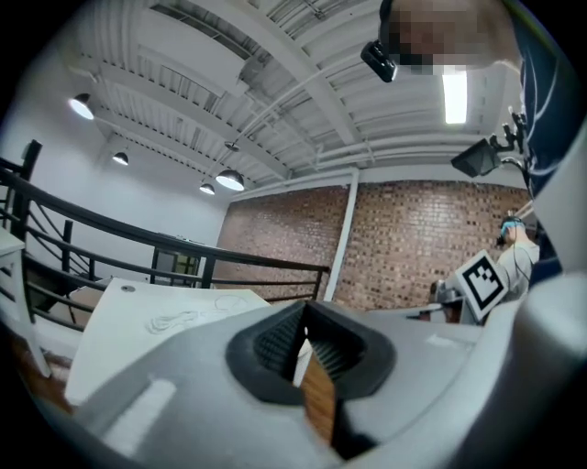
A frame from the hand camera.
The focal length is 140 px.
| point (235,130)/point (356,260) closer to camera | Point (356,260). |
| deeper of point (352,124) and point (331,116) | Point (352,124). |
| foreground pick, point (424,186) vs point (187,214) | Point (424,186). |
| lens-to-point (179,263) distance | 4.81 m. |
| straight-line distance point (424,186) to point (235,130) | 3.15 m. |
